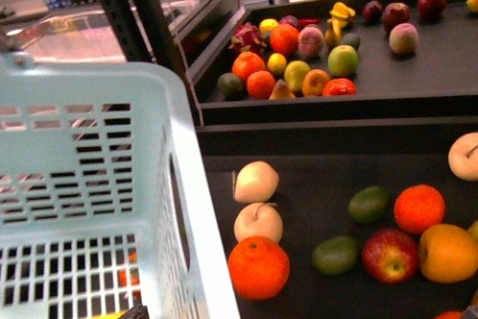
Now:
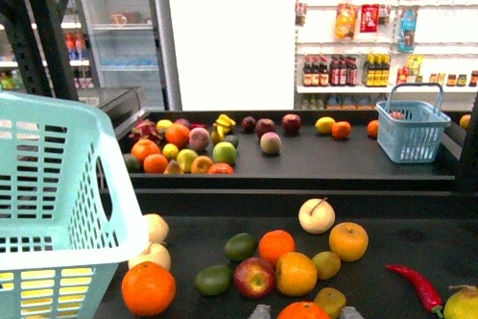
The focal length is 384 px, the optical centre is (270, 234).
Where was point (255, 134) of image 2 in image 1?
[382, 26]
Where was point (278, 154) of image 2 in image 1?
[415, 53]
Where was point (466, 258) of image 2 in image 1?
out of view
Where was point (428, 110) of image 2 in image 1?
out of view
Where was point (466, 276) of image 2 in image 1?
out of view
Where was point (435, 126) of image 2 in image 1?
out of view
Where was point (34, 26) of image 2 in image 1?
out of view
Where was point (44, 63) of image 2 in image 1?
out of view
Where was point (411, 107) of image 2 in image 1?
out of view
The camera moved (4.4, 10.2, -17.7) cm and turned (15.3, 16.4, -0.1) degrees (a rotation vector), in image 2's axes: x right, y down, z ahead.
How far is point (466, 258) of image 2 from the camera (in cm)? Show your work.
Match in image 1: out of view, so can't triangulate
Depth ≈ 84.8 cm
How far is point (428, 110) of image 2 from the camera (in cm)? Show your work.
Match in image 1: out of view, so can't triangulate
Depth ≈ 147.6 cm
